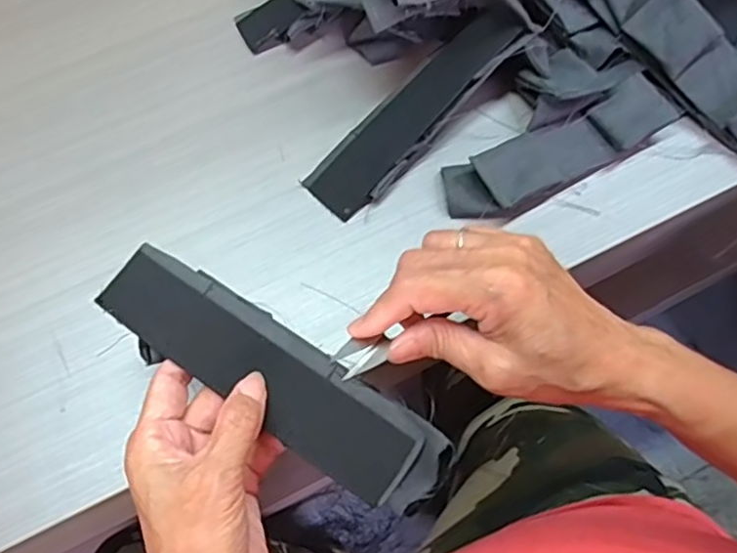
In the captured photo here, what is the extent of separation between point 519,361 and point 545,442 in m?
0.250

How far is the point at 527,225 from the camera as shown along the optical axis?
1.521ft

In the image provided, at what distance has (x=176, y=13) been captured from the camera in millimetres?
532

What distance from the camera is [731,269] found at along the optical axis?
3.419ft

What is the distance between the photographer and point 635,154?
0.476 m

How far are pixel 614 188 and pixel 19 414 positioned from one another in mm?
436

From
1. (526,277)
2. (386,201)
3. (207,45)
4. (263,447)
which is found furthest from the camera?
(207,45)

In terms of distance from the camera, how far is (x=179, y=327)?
1.070 ft

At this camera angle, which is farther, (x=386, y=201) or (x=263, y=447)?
(x=386, y=201)

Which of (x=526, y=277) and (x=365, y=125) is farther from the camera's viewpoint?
(x=365, y=125)

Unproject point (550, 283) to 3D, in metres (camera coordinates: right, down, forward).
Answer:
(0.084, 0.003, 0.298)

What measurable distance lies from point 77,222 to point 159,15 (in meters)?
0.210

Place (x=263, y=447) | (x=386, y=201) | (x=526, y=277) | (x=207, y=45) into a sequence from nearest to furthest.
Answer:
(x=526, y=277) < (x=263, y=447) < (x=386, y=201) < (x=207, y=45)

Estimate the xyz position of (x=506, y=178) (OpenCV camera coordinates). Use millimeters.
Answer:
(94, -67, 436)

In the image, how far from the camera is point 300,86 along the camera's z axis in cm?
48.8

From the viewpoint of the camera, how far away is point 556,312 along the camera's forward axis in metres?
0.290

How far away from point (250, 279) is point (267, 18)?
0.734 feet

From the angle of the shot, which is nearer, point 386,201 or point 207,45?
point 386,201

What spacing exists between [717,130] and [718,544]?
279mm

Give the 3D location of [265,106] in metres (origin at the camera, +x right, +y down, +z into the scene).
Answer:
(-0.081, -0.133, 0.485)

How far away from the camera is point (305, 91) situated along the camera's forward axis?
0.486m

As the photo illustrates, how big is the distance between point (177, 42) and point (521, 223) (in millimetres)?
317

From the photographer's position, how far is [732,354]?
123.7 centimetres
